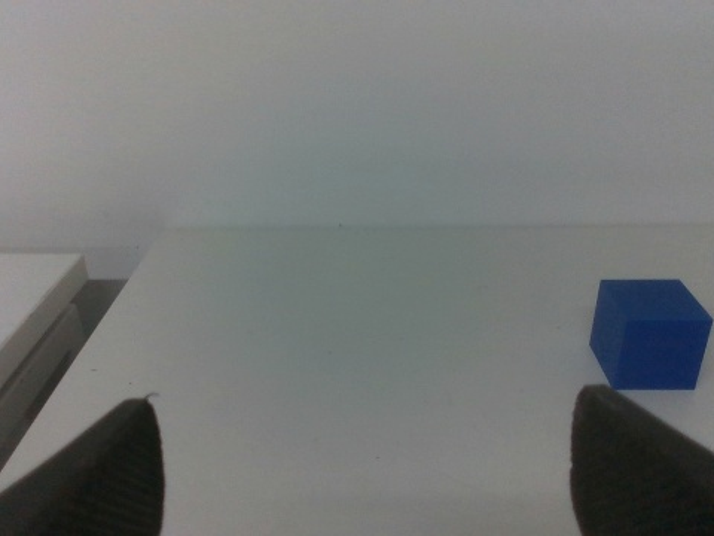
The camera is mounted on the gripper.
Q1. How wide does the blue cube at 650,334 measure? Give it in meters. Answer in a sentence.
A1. The physical width of the blue cube at 650,334 comes out to 0.07m.

